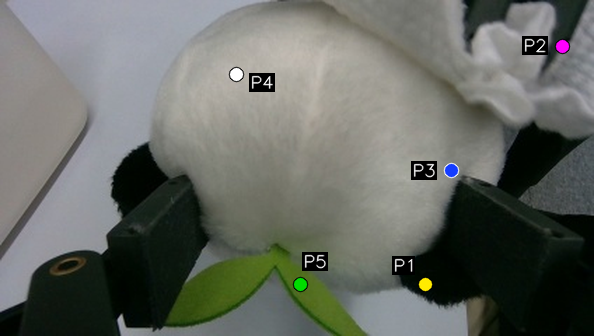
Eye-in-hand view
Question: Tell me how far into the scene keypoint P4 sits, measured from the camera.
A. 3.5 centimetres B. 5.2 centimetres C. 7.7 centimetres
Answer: C

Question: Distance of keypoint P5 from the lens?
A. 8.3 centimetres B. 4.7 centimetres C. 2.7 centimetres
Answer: A

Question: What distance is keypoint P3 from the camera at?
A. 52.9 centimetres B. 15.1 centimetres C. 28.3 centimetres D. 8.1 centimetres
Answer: D

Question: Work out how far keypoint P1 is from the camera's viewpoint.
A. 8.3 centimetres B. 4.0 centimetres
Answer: A

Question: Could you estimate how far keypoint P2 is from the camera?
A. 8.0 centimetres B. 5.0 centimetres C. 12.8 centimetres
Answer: A

